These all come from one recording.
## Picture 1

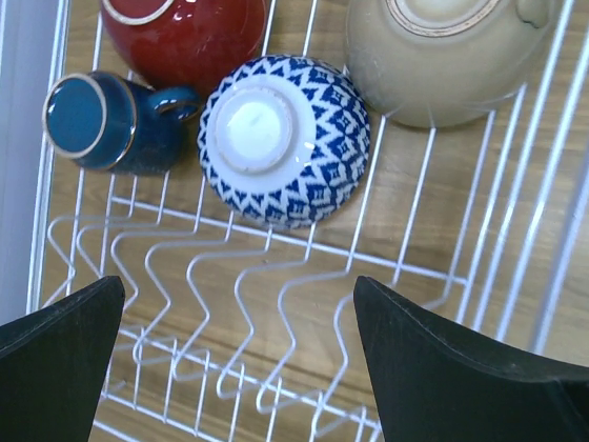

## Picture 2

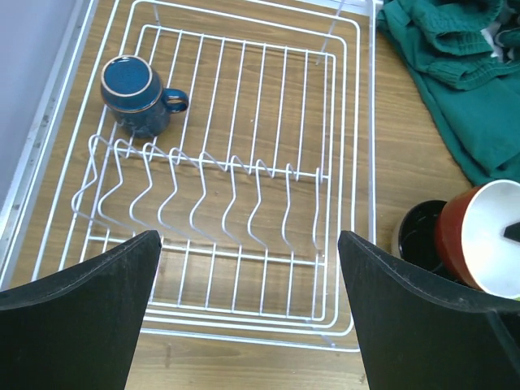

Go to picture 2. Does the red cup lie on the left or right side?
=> right
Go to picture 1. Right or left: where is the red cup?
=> left
